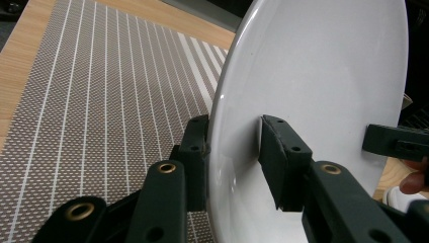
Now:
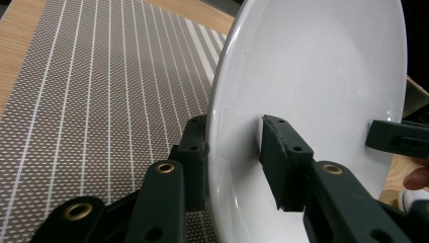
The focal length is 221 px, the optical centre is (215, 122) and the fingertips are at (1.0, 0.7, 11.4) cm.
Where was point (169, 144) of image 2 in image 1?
[162, 154]
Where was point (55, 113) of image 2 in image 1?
[56, 124]
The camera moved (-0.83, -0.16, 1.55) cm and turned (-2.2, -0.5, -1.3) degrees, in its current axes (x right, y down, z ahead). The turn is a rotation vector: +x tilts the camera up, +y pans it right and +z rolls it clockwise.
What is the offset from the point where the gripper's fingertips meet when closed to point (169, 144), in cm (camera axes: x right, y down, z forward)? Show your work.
Match in image 1: (162, 154)
Lens distortion: small
Without the rotation = (162, 154) rotated by (2.2, 0.5, 1.3) degrees = (164, 144)
Shift in x = 164 - 169 = -5 px, too small to triangulate
Depth by eye ~ 15.8 cm
Right of the camera = (x - centre x) * depth / focal length = (169 - 215) * 15.8 / 221 = -3.3 cm
Down from the camera = (y - centre y) * depth / focal length = (144 - 122) * 15.8 / 221 = 1.6 cm
From the fingertips = (right, down, depth) - fingertips = (-3.3, 1.6, 15.8) - (1.0, 0.7, 11.4) = (-4.3, 0.9, 4.4) cm
Is that point where the fingertips would close? no
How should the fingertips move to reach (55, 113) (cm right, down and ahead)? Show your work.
Match in image 1: (56, 124)
Lens distortion: small
Without the rotation = (56, 124) rotated by (2.2, 0.5, 1.3) degrees = (59, 112)
Shift in x = 59 - 55 = 4 px, too small to triangulate
Depth by eye ~ 13.0 cm
Right of the camera = (x - centre x) * depth / focal length = (55 - 215) * 13.0 / 221 = -9.4 cm
Down from the camera = (y - centre y) * depth / focal length = (113 - 122) * 13.0 / 221 = -0.5 cm
From the fingertips = (right, down, depth) - fingertips = (-9.4, -0.5, 13.0) - (1.0, 0.7, 11.4) = (-10.4, -1.2, 1.6) cm
Is that point where the fingertips would close? no
